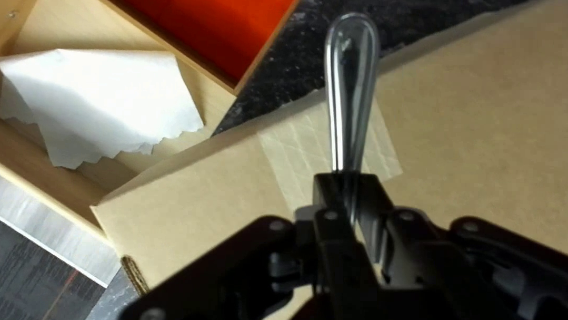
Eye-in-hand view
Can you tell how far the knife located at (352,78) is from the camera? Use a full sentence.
Seen from the camera, the knife located at (352,78) lies at a depth of 15.5 cm.
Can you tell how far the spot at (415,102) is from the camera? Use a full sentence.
Seen from the camera, the spot at (415,102) lies at a depth of 23.3 cm.
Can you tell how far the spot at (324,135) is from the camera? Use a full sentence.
Seen from the camera, the spot at (324,135) lies at a depth of 23.8 cm.
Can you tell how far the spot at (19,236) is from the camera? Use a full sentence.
Seen from the camera, the spot at (19,236) lies at a depth of 129.8 cm.
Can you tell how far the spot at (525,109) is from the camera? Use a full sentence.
Seen from the camera, the spot at (525,109) lies at a depth of 23.3 cm.
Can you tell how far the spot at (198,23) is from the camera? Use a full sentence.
Seen from the camera, the spot at (198,23) lies at a depth of 43.7 cm.
